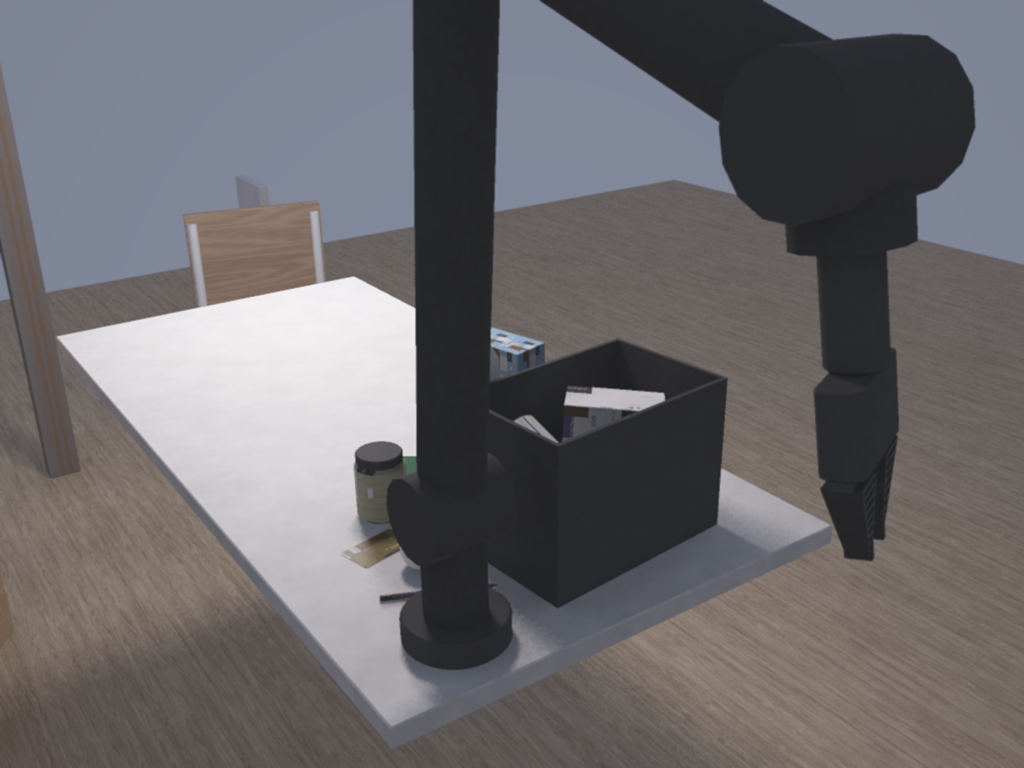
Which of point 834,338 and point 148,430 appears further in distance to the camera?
point 148,430

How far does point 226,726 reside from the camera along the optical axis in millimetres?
2351

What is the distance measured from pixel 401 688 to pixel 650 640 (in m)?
1.573

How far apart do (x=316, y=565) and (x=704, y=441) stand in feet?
1.750

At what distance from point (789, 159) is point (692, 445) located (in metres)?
0.799

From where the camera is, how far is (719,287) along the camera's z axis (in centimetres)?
521.6

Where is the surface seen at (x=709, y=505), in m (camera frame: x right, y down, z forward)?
(0.269, 0.165, 1.427)

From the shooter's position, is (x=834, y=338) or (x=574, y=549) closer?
(x=834, y=338)

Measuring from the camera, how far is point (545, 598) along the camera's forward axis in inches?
50.84

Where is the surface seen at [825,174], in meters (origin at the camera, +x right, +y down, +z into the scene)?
(0.172, -0.115, 0.575)

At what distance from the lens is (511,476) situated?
4.193 ft

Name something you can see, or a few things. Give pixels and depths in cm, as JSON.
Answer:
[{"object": "jar", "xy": [376, 478], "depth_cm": 143.3}]

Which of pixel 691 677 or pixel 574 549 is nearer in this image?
pixel 574 549

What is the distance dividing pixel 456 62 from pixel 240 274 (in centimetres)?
256.5

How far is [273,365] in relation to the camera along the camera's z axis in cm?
202.1

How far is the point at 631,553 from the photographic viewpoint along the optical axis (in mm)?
1343

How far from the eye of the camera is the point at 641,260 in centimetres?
566.7

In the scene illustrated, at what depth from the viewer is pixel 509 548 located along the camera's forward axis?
132.4 cm
